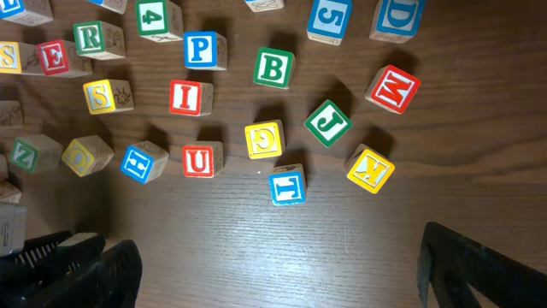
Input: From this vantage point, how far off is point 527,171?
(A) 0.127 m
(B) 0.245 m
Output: B
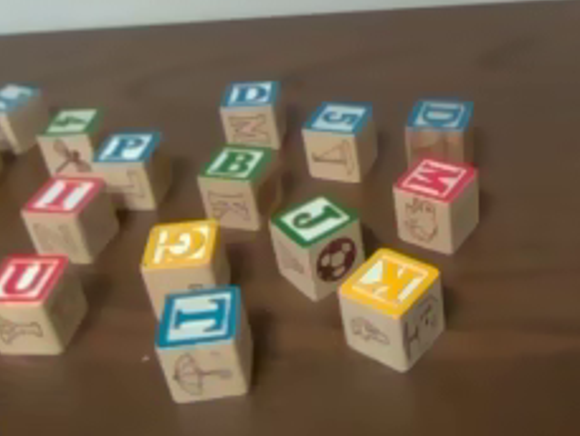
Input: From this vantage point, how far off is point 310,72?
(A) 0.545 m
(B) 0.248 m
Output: A
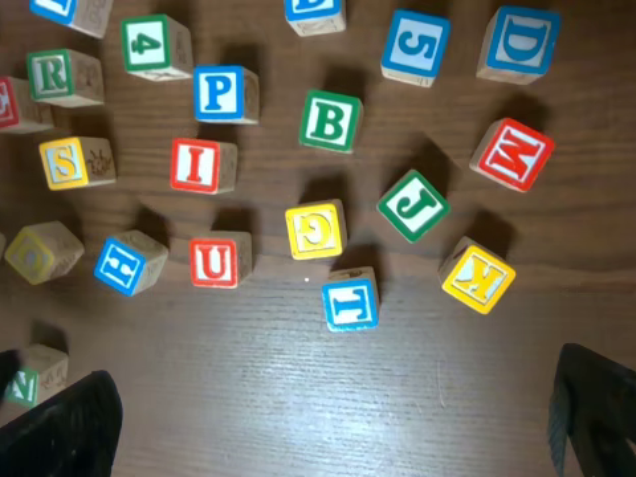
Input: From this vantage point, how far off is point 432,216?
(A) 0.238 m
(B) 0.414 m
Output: A
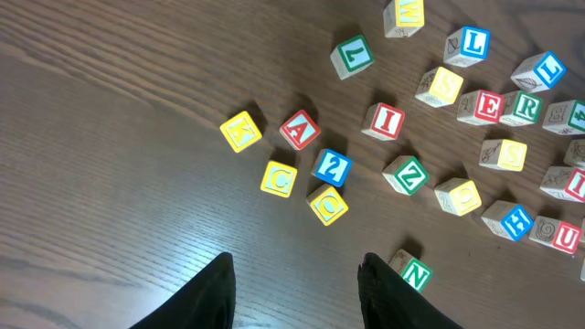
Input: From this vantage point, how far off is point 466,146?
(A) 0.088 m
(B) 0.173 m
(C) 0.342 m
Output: C
